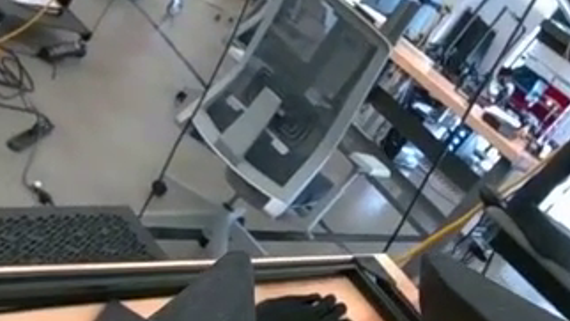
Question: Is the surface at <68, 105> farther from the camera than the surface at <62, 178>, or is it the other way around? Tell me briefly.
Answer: The surface at <68, 105> is further.

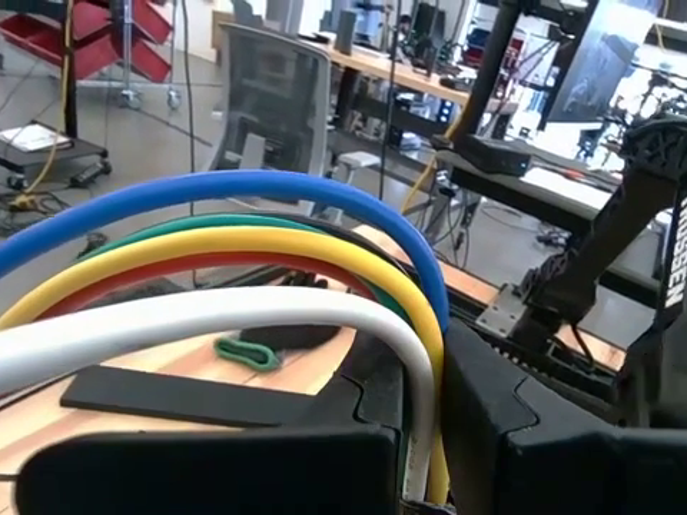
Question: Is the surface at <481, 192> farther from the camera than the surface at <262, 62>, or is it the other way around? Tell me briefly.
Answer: The surface at <262, 62> is further.

